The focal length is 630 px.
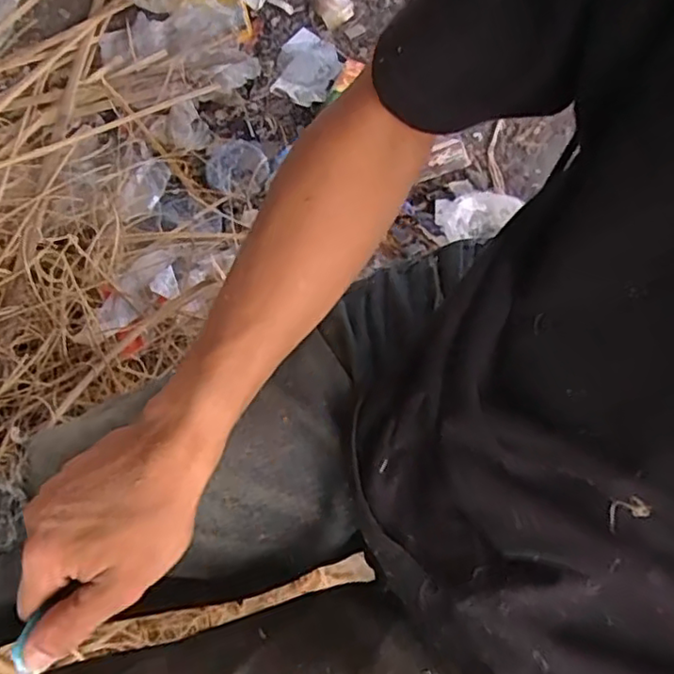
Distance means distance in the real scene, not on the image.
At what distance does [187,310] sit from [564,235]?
504mm

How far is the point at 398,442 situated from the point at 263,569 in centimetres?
14.5

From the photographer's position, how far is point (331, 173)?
381 millimetres

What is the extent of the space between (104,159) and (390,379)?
622mm

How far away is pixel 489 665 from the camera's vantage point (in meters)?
0.355

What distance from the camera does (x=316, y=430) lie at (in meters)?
0.430

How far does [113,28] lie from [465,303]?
83.0cm

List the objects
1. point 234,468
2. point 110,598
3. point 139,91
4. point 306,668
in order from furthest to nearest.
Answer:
point 139,91
point 234,468
point 306,668
point 110,598

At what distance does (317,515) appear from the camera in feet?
1.463

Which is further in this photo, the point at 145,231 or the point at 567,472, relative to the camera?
the point at 145,231

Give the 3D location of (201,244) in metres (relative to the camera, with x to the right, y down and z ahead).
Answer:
(-0.176, -0.120, 0.797)

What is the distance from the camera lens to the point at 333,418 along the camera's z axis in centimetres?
42.8

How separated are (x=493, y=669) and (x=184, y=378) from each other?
220mm

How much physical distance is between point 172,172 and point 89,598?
64.7cm

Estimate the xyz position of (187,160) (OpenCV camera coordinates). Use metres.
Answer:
(-0.215, -0.254, 0.870)

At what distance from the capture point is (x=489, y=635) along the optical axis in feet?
1.177

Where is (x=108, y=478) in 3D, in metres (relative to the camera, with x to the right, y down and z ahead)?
(-0.130, 0.079, 0.359)

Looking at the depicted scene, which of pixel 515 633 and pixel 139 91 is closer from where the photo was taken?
pixel 515 633

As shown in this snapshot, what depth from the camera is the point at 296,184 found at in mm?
387

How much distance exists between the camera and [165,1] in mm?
932

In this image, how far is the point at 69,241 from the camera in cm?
75.6

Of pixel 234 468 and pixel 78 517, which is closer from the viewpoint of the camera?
pixel 78 517

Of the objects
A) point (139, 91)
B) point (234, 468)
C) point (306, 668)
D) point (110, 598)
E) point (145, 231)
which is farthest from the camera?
point (139, 91)
